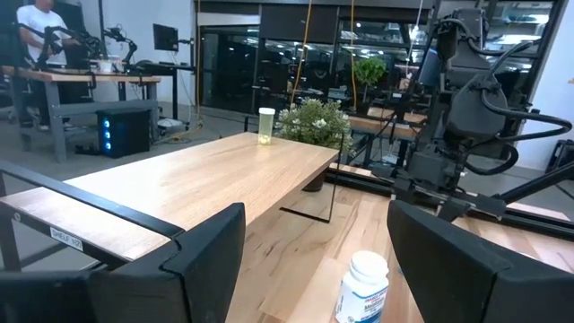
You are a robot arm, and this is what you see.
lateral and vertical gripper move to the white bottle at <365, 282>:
right by 7.1 centimetres, down by 17.0 centimetres
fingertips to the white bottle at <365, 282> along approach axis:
15.3 centimetres
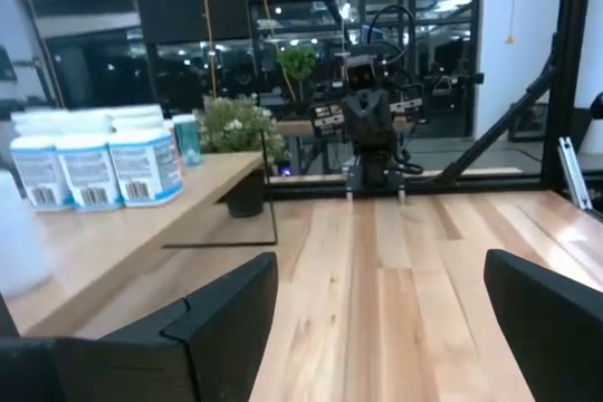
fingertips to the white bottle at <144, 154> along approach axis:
19.6 centimetres
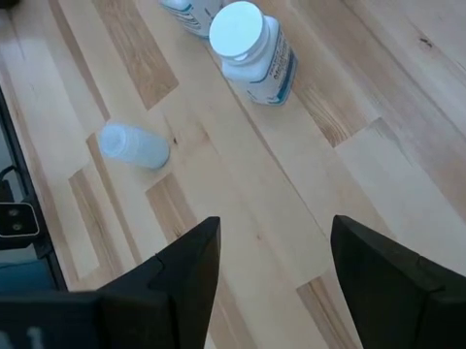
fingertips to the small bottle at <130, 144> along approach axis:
16.8 centimetres
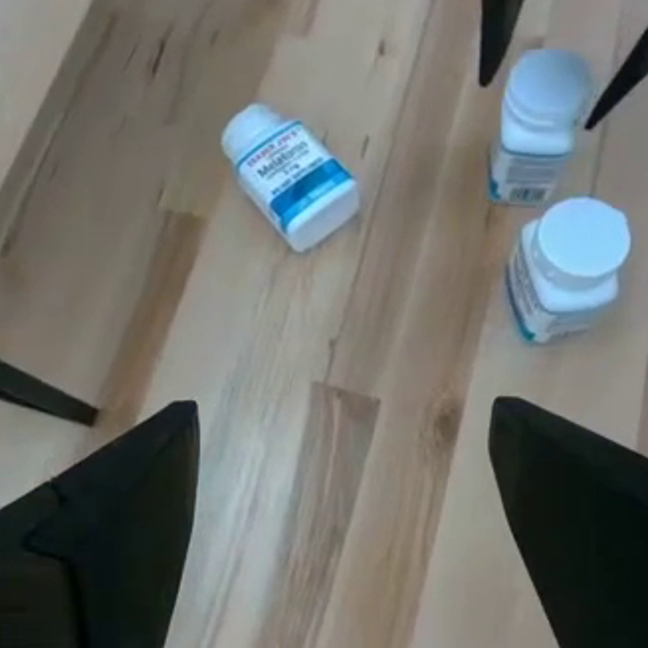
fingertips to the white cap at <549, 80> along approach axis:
24.4 centimetres
